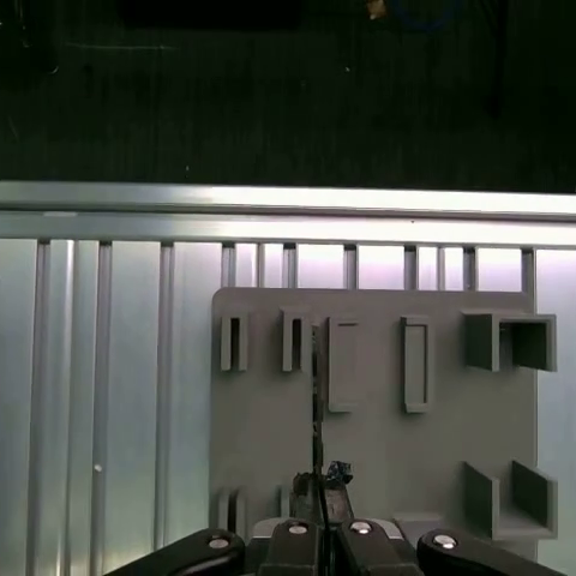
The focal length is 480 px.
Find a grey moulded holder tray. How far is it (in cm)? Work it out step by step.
Location: (429, 377)
Edge pixels: (212, 413), (536, 418)
Size in pixels = √((536 - 212)² + (418 - 413)²) = 324 px
Real size ≈ 20.8 cm
Depth = focal length · real size / size in pixels = 480 · 20.8 / 324 = 30.8 cm
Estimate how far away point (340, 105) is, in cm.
114.6
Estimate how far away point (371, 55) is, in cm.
115.6
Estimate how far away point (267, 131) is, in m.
1.135
